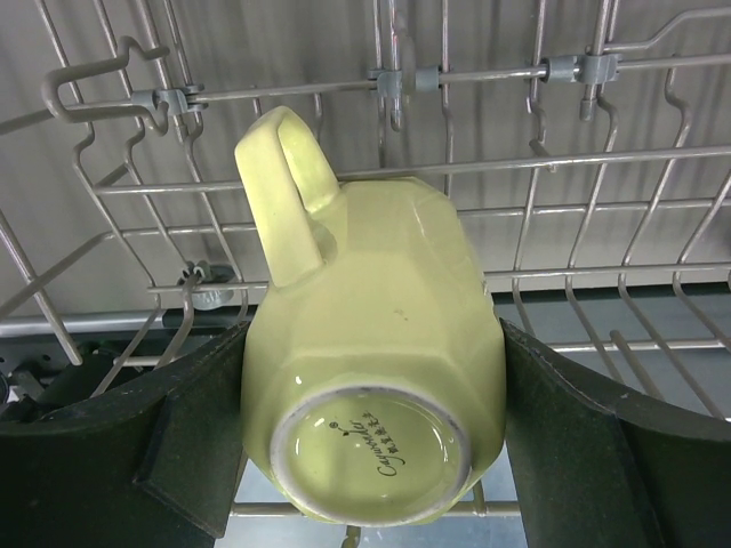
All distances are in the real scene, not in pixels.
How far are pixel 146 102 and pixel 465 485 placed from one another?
0.201 m

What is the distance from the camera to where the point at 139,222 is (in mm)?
282

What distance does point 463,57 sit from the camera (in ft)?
0.715

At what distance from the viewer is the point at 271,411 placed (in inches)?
4.24

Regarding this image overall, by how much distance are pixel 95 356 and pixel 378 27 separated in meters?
0.293

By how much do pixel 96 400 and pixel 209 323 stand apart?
0.237 meters

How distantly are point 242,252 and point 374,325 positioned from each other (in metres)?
0.200

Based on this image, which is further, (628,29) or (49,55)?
(49,55)

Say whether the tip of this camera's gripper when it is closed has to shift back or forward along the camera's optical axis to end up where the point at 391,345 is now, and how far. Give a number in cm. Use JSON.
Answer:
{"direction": "back", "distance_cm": 4.4}

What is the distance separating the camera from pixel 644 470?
0.215 feet

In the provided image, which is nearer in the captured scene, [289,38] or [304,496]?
[304,496]

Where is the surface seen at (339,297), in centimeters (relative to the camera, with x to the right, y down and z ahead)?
(-0.8, 0.6, 11.8)

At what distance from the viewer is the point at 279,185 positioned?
0.430 feet

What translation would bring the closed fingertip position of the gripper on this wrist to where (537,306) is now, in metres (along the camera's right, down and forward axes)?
(0.109, 0.002, 0.146)

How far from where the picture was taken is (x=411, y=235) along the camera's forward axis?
0.452 ft

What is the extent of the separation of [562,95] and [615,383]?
0.180m

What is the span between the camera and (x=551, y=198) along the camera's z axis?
0.254 meters

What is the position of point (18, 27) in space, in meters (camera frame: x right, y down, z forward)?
(-0.179, -0.125, 0.225)

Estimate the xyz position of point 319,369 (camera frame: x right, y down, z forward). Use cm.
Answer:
(-1.2, 2.2, 10.4)

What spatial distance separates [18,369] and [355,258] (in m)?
0.367

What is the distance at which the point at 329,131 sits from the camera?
24.3 centimetres

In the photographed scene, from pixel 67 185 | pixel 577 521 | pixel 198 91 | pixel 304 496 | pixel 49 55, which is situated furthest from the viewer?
pixel 67 185

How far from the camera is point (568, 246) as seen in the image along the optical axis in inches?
10.63

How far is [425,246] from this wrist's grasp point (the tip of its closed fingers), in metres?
0.034

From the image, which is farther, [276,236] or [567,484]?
[276,236]

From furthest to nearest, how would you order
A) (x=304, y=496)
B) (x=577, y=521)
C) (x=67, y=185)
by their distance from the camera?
(x=67, y=185), (x=304, y=496), (x=577, y=521)

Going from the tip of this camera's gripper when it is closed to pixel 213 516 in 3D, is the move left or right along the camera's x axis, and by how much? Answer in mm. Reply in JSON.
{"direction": "left", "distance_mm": 41}
